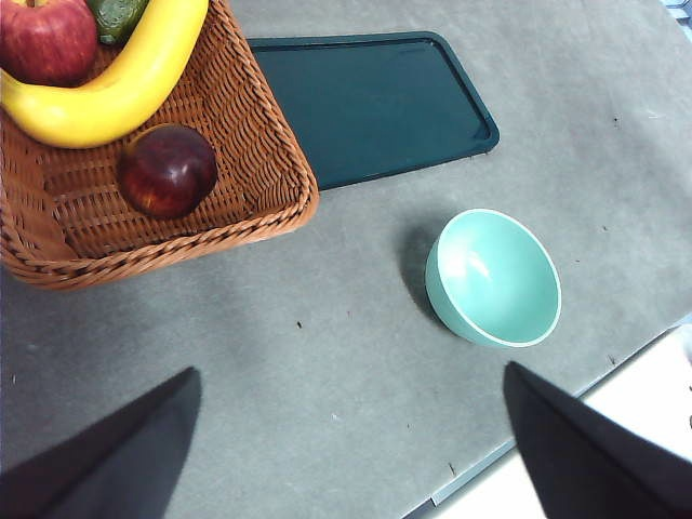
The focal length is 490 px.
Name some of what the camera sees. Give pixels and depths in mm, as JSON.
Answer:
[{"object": "banana", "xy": [114, 81], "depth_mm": 336}, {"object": "plum", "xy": [168, 170], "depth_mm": 312}, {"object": "red apple", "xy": [47, 38], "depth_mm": 310}, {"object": "teal bowl", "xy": [493, 277], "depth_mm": 457}, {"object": "wicker basket", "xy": [265, 140], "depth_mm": 372}]

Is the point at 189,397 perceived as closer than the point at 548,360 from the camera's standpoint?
Yes

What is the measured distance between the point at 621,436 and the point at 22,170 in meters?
0.35

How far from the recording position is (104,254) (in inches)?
13.03

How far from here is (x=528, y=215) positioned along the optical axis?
20.75 inches

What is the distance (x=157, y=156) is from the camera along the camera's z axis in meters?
0.31

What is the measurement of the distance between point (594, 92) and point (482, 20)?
18.6 centimetres

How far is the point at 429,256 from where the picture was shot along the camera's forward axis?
0.41m

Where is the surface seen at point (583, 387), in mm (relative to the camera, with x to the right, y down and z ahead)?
(213, 119, 459)

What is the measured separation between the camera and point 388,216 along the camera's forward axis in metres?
0.45

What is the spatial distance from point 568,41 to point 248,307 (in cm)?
62.4

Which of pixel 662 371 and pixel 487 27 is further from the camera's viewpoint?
pixel 487 27

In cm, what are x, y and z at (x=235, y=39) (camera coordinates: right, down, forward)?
(-9.2, -17.1, 38.1)

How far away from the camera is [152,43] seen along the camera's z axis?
1.157 feet

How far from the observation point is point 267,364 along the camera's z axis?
352 mm

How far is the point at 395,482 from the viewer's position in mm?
353

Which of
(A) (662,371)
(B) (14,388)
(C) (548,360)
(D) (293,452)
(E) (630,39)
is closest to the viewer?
(B) (14,388)

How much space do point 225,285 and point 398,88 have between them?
0.966 ft
